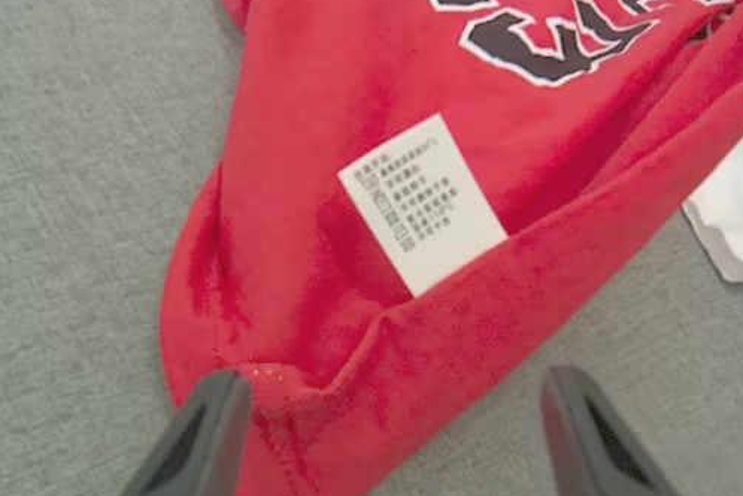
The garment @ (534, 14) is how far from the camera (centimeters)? 24.9 centimeters
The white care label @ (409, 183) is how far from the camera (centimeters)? 15.7 centimeters
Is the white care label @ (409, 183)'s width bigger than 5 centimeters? no
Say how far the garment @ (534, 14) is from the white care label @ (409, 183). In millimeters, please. 129 millimeters
